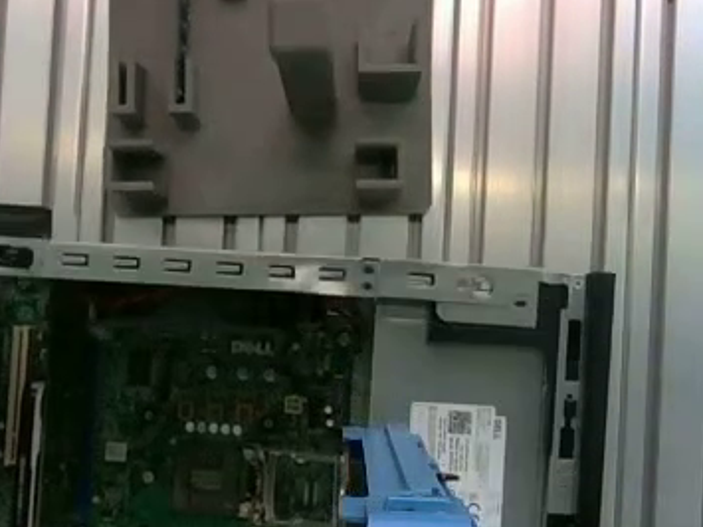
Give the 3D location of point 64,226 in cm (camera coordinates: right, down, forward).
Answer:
(-18.7, -2.3, 51.3)

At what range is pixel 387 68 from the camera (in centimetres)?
47.6

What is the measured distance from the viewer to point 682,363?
0.508 metres

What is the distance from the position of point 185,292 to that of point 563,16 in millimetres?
305

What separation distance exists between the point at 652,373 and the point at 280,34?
32.1 cm

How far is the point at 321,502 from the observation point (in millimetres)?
473

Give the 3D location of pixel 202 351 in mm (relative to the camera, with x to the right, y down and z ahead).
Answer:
(-92, 55, 486)

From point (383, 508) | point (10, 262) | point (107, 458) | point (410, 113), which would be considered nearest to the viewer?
point (383, 508)

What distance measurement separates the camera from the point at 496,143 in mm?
520

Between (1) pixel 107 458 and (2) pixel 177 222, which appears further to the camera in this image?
(2) pixel 177 222

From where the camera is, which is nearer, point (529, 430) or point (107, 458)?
point (529, 430)

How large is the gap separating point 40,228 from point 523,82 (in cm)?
31.8

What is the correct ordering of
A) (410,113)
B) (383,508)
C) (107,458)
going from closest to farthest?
(383,508), (107,458), (410,113)

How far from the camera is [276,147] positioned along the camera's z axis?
20.08 inches

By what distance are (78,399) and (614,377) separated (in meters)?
0.337

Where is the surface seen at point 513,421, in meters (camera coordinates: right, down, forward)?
(0.072, 0.070, 0.344)

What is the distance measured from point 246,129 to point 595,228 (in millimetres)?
235

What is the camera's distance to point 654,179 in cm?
51.8

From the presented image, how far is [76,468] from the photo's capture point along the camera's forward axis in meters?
0.463

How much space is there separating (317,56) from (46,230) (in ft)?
0.508

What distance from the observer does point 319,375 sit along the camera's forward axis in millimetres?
484

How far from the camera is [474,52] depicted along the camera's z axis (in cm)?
52.6

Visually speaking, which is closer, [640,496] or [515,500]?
[515,500]
